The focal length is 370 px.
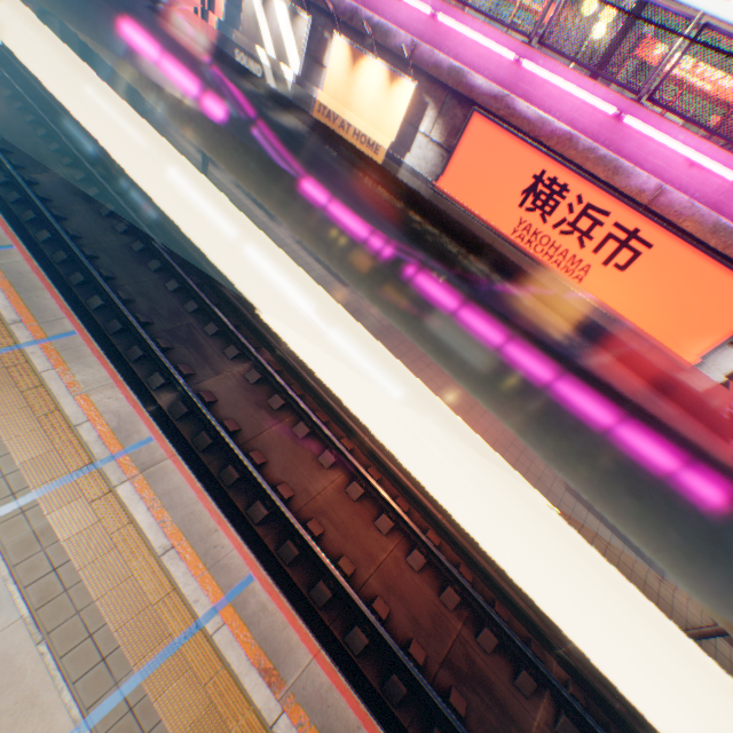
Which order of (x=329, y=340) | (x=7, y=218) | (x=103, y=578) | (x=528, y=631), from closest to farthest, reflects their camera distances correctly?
1. (x=329, y=340)
2. (x=103, y=578)
3. (x=528, y=631)
4. (x=7, y=218)

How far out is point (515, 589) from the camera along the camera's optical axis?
8414mm

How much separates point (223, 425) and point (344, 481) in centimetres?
314

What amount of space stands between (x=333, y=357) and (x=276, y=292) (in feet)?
0.37

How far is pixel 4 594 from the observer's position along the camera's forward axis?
15.5 feet

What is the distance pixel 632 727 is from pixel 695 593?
11.5m

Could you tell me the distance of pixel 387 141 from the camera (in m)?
8.89

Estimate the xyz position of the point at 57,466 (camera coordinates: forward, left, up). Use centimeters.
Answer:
(586, 494, -160)

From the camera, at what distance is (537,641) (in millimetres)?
8031

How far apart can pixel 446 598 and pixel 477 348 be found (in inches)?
361

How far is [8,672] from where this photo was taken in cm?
431

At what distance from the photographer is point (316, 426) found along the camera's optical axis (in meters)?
9.41

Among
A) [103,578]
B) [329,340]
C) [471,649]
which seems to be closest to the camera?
[329,340]

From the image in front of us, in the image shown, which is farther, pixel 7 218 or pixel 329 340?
pixel 7 218

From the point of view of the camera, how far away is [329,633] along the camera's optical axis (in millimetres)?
6918

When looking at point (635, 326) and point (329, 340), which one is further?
point (635, 326)

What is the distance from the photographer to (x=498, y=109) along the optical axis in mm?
7586

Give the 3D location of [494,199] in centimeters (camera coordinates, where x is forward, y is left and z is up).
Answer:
(834, -290, 379)

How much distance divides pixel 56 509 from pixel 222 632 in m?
3.10

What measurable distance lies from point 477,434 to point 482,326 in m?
10.0

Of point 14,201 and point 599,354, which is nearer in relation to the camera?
point 599,354

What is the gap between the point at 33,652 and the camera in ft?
14.7

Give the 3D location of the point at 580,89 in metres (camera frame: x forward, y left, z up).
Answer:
(7.07, -4.12, 5.33)
